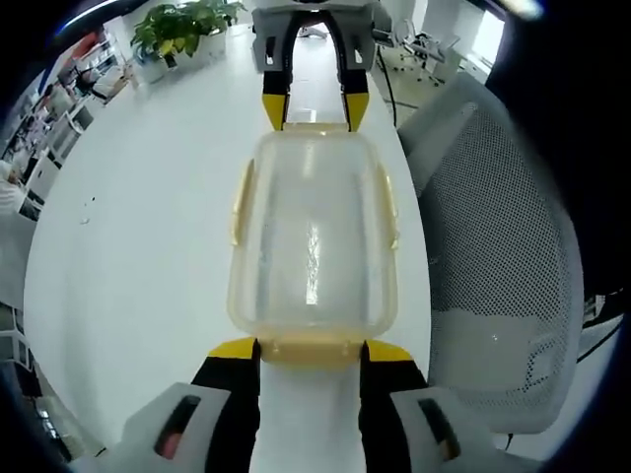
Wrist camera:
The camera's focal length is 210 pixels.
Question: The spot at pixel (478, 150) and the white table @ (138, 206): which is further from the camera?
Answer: The white table @ (138, 206).

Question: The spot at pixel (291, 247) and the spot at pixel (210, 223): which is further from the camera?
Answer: The spot at pixel (210, 223).

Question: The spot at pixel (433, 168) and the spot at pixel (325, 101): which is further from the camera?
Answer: The spot at pixel (325, 101).

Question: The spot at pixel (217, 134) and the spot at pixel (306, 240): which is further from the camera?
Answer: The spot at pixel (217, 134).

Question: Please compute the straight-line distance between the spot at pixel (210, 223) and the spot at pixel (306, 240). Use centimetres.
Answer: About 12.5cm.

